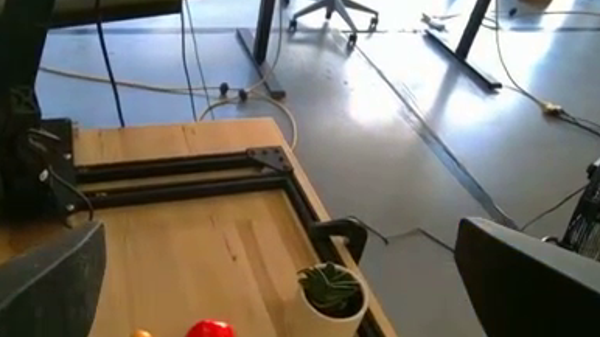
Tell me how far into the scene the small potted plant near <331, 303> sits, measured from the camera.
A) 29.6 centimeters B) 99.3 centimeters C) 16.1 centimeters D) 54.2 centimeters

D

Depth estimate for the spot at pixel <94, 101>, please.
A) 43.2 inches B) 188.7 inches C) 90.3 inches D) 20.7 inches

C

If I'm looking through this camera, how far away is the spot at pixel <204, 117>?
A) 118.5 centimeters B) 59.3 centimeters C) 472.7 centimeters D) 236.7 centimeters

D

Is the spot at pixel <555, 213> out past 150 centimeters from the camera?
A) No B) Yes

B

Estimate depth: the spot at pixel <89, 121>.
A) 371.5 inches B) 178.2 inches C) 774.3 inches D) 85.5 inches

D

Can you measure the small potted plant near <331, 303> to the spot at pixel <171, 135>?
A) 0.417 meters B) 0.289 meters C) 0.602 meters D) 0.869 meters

A

